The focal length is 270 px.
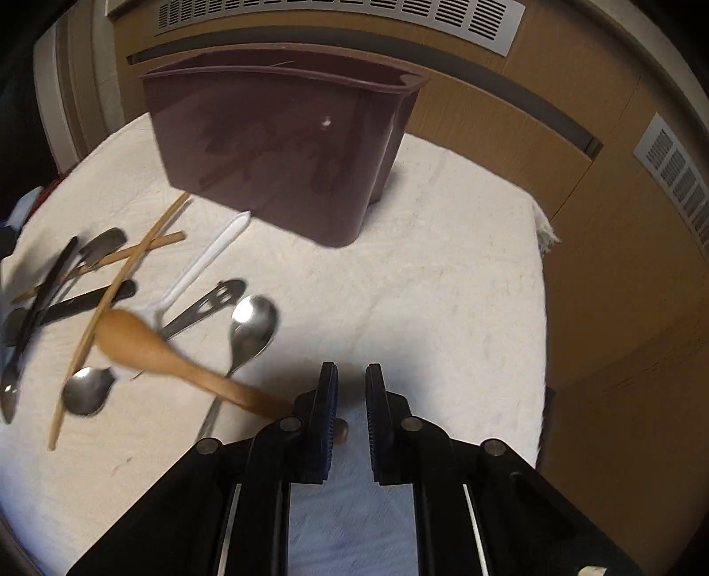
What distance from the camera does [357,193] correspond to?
0.471ft

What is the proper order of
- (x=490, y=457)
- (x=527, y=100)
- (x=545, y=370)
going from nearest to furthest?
(x=490, y=457)
(x=545, y=370)
(x=527, y=100)

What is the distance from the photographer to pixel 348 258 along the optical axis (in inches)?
6.65

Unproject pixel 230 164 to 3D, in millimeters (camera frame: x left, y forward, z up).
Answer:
(78, 146, 87)

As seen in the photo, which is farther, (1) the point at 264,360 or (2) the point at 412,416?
(1) the point at 264,360

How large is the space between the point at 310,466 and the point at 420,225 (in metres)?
0.178

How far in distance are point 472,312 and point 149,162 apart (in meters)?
0.325

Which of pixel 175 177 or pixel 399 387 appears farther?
pixel 175 177

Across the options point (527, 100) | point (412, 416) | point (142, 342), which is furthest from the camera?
point (527, 100)

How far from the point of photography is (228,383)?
0.111 metres

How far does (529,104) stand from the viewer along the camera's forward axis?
201 mm

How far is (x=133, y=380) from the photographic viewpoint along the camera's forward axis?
4.18 inches

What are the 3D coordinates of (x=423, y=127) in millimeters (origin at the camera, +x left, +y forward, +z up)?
(-88, 281, 214)

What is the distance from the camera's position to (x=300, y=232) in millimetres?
172

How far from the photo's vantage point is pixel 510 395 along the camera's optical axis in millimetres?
138

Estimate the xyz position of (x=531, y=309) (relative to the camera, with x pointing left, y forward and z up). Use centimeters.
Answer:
(-13.5, 17.5, -0.7)

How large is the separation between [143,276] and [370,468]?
173mm

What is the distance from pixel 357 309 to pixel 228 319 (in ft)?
0.233

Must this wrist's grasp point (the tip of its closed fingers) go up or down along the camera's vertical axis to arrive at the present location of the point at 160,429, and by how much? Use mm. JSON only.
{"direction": "down", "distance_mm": 27}

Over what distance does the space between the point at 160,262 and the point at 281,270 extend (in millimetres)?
85

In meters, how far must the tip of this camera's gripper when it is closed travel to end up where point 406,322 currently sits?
0.044

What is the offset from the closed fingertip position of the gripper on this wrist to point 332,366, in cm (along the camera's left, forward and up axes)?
(1.0, -1.7, 0.9)

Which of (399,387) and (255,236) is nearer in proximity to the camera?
(399,387)

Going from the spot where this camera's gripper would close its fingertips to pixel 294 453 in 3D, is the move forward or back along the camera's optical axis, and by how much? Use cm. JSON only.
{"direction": "back", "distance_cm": 5.9}

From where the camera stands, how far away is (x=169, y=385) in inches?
4.36

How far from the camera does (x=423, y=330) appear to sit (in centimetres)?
15.1

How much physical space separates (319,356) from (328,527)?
0.283ft
